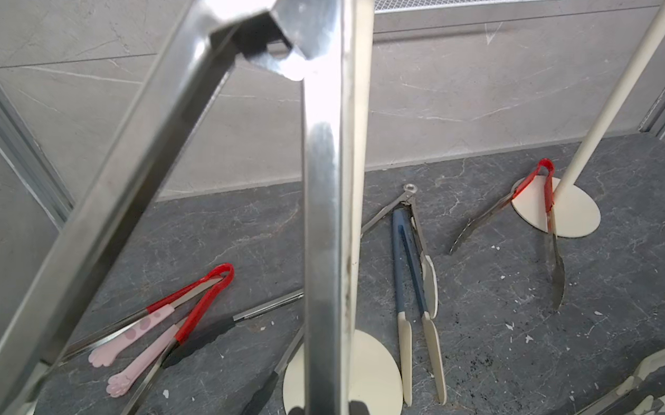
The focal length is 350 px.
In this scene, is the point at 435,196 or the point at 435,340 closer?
the point at 435,340

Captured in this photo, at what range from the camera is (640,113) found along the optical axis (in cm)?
76.8

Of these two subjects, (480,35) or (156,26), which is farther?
(480,35)

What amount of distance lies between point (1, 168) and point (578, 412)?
800 millimetres

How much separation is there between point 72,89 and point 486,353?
0.66 m

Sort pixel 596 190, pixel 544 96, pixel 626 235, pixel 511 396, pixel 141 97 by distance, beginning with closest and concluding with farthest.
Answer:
pixel 141 97, pixel 511 396, pixel 626 235, pixel 596 190, pixel 544 96

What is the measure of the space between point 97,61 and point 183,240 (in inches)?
10.40

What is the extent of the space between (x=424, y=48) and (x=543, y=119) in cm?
31.7

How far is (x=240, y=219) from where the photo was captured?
0.59 metres

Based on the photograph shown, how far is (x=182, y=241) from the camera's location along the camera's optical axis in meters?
0.56

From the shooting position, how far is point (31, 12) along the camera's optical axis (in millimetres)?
454

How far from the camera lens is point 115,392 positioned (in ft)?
1.30

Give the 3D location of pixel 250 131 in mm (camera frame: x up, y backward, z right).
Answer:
(120, -612, -140)

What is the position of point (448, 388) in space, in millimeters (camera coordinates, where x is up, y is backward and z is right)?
(-199, -406, 135)

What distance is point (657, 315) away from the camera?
47.1cm

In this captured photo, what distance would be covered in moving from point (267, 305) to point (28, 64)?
1.479ft

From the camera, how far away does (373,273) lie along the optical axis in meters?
0.52

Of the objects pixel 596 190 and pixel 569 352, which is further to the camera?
pixel 596 190

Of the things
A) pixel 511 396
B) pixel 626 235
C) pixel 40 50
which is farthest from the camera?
pixel 626 235

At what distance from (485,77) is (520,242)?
0.917 ft

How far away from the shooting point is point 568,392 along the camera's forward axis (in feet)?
1.33

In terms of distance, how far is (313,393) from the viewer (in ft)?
0.23

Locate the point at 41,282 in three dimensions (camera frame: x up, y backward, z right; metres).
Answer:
(-0.014, -0.067, -0.056)
